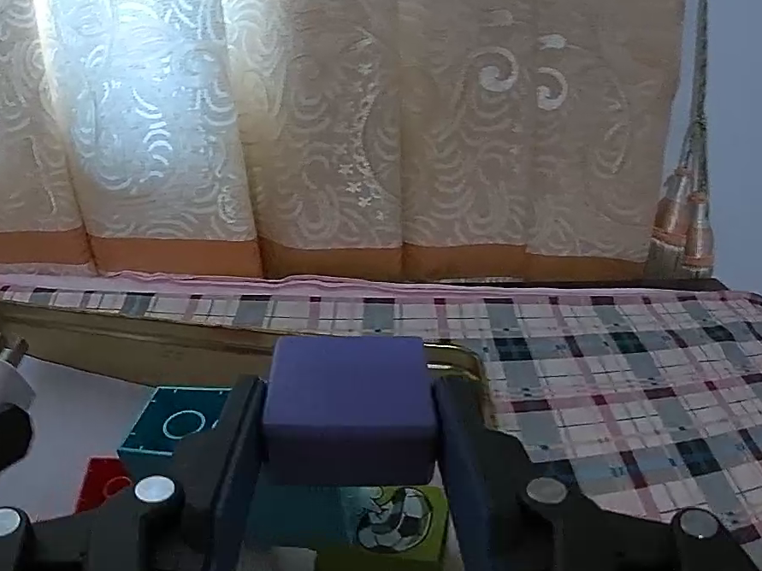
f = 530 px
Q: How far is the purple plastic block at (346, 407) to the green block at (393, 562)? A rough figure will do. Tell me briefly.
A: Roughly 69 millimeters in a straight line.
Q: Please work out how wide the purple plastic block at (346, 407) is. A rough figure will do. Tell me briefly.
A: 36 millimeters or so.
Q: Which of these two is further from the camera: the purple plastic block at (346, 407), the green block at (393, 562)? Answer in a sentence.
A: The green block is the more distant one.
